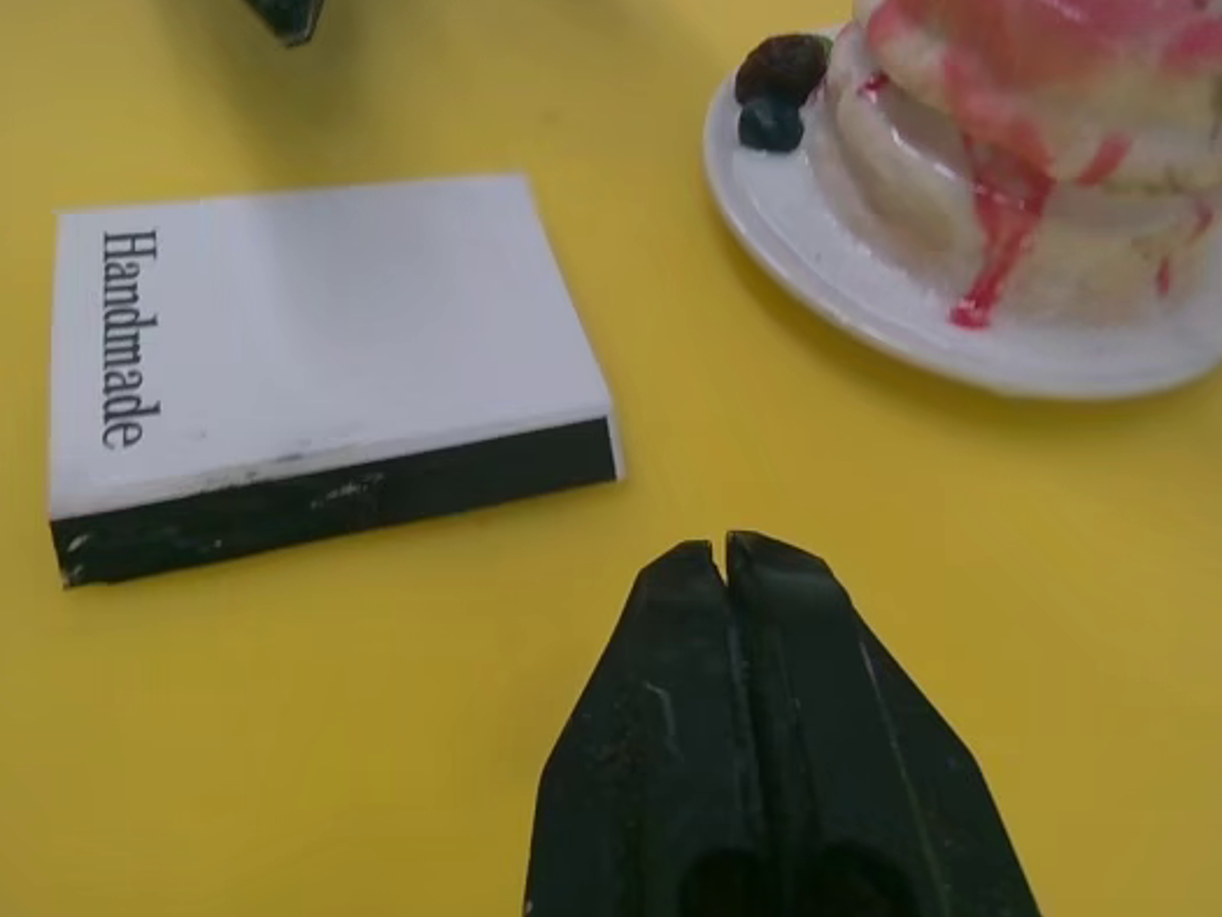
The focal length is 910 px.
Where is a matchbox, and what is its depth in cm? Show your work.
Location: (301, 371)
Edge pixels: (53, 401), (587, 342)
Size in pixels = sqrt((587 - 53)^2 + (401 - 342)^2) = 537 px
Actual size: about 8.0 cm
Distance = focal length * actual size / size in pixels = 910 * 8.0 / 537 = 13.6 cm
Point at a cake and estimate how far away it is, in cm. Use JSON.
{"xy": [1102, 105], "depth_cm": 14.3}
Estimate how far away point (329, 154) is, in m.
0.177
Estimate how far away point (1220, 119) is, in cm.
14.3
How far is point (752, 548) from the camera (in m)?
0.090
